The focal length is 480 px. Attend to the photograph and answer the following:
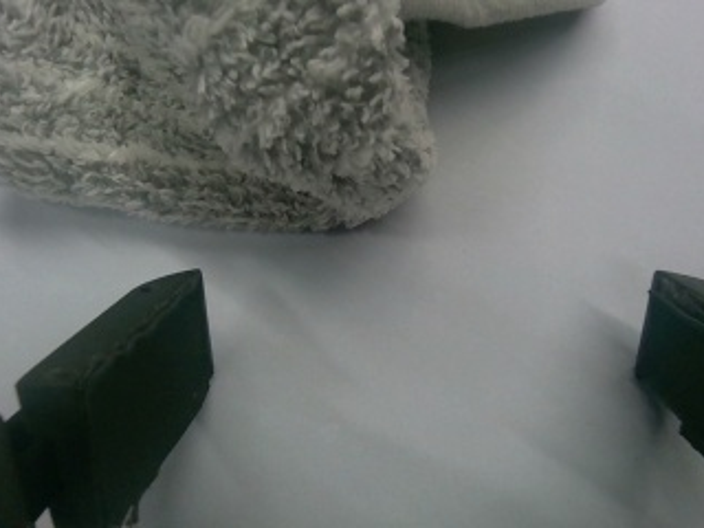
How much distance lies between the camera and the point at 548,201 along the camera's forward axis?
11.6 centimetres

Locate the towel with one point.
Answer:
[190, 108]

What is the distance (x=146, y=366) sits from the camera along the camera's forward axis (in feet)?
0.223

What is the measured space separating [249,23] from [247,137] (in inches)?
0.61

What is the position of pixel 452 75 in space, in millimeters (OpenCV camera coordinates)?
(29, -55, 137)

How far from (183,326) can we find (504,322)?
0.065 meters

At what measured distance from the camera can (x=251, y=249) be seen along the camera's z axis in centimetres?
11.3

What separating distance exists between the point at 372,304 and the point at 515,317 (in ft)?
0.103

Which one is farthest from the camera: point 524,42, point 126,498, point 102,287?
point 524,42

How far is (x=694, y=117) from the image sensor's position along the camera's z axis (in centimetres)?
12.7

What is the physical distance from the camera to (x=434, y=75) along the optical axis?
13.7 centimetres

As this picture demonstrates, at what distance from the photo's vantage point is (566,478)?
0.087 m

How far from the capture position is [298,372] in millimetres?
99

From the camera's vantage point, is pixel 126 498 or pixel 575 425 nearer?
pixel 126 498

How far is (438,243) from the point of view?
11.2cm

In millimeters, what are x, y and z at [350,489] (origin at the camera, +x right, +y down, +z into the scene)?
(0, 42, 89)

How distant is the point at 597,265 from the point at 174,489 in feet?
0.328

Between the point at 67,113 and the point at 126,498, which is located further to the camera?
the point at 67,113
